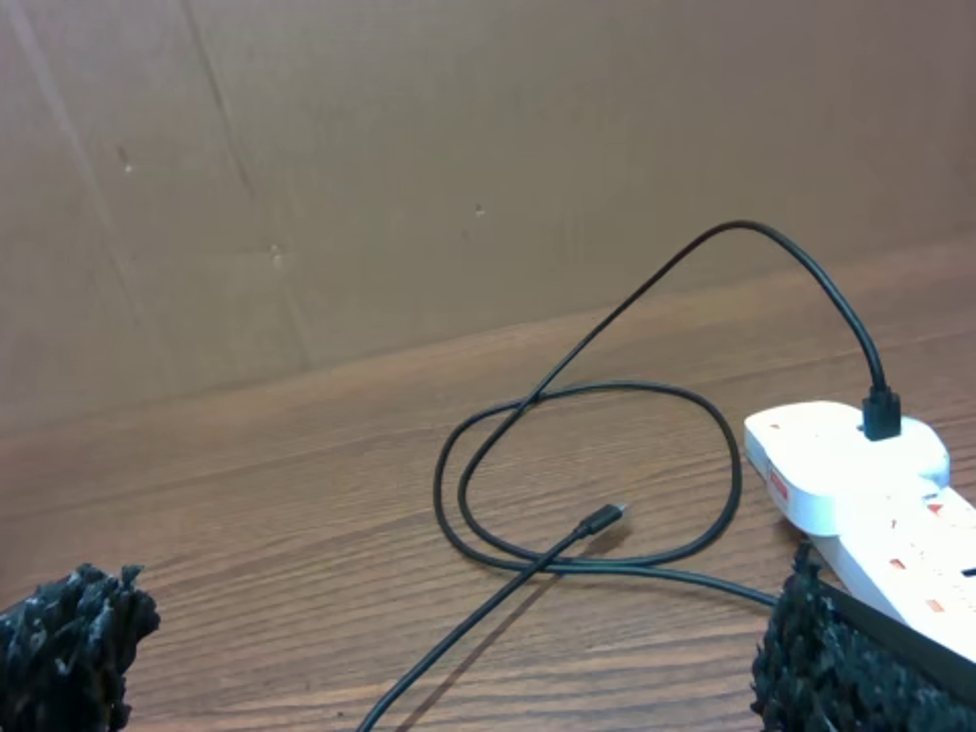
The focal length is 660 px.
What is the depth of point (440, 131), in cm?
56.2
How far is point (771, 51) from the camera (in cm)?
53.4
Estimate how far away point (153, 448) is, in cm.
57.5
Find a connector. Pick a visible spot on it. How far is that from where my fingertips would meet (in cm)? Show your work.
Where the fingertips would meet: at (454, 605), depth ≈ 9.5 cm
Connector: at (883, 399), depth ≈ 28.1 cm
Forward = object depth − fingertip depth = 28.1 − 9.5 = 18.6 cm
Right of the fingertips ≈ 18.4 cm
Down from the fingertips ≈ -1.9 cm
Total distance = √(forward² + right² + down²) = √(18.6² + 18.4² + (-1.9)²) = 26.2 cm
